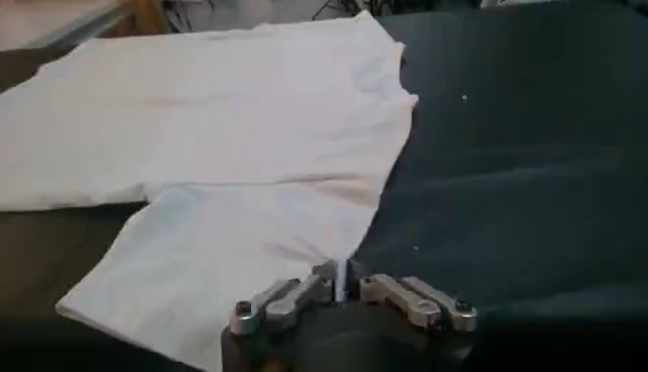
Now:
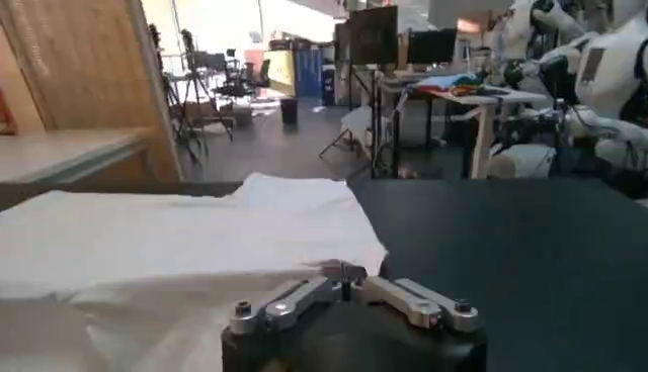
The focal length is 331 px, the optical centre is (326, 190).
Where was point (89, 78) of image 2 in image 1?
out of view
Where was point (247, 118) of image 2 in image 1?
out of view
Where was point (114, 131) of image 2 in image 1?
out of view
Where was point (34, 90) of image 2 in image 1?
out of view
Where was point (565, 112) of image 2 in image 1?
out of view
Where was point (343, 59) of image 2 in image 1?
out of view
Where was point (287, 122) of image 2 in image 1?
out of view
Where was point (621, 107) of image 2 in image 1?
out of view
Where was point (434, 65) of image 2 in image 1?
out of view
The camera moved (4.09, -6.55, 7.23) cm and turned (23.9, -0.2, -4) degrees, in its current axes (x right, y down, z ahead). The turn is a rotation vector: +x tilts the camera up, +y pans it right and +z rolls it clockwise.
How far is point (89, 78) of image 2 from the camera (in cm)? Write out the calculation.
Same point in image 1: out of view, so can't triangulate
Depth ≈ 136.3 cm
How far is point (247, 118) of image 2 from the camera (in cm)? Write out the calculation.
Same point in image 1: out of view, so can't triangulate
Depth ≈ 555.7 cm
